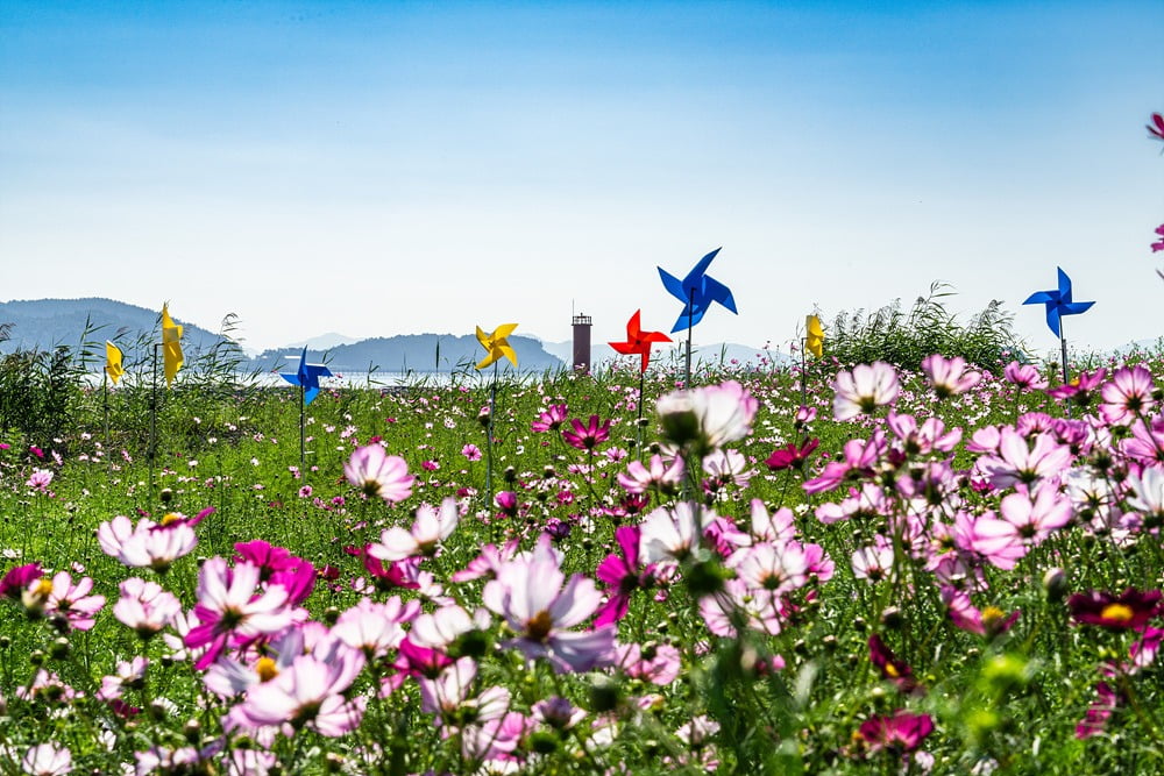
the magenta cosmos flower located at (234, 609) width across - 0.064 m
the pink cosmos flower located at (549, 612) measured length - 0.077 m
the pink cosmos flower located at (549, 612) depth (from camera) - 0.758 m
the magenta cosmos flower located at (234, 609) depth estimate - 0.803 m
